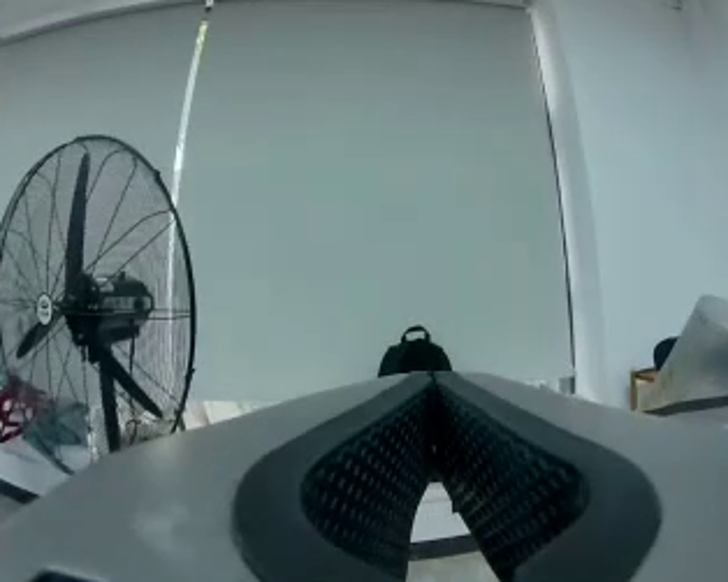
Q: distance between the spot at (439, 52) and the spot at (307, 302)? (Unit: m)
1.23 m
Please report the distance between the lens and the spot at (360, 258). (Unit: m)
1.34 m
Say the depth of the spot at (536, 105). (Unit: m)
1.30 m
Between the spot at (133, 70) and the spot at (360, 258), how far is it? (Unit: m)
1.40 m
